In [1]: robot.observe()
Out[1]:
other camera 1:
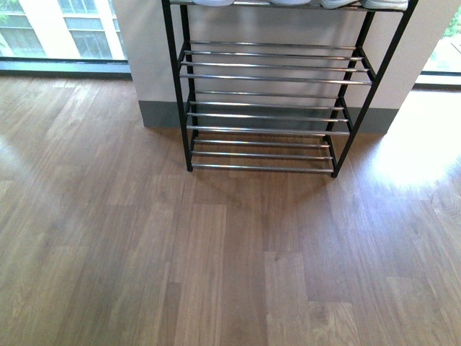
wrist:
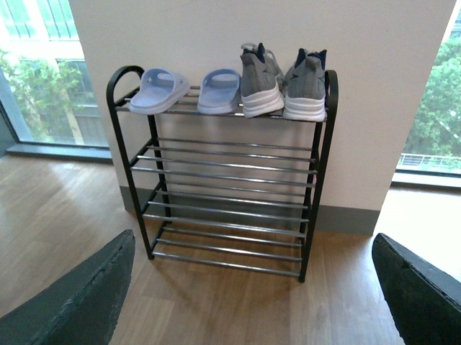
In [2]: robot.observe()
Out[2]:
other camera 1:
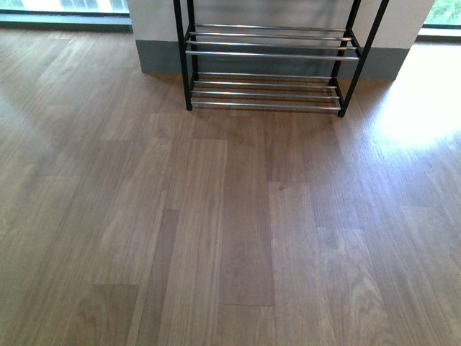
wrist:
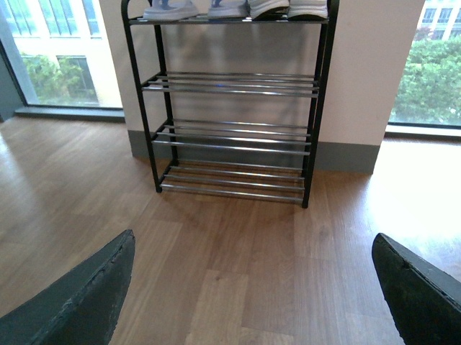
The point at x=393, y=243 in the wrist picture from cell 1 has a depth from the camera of 0.090 m.
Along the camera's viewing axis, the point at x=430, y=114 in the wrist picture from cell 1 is 1.150 m out.
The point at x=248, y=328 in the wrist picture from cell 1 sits 0.754 m from the camera.
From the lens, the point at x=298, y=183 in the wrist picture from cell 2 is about 1.022 m away.
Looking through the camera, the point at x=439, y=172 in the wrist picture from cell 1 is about 1.262 m away.
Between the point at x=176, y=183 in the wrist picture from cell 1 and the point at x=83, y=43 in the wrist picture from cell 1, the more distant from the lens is the point at x=176, y=183 in the wrist picture from cell 1.
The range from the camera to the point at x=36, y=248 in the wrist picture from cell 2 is 0.826 m.
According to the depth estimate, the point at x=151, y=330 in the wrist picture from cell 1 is 0.759 m from the camera.
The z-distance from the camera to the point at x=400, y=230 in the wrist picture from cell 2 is 0.826 m.
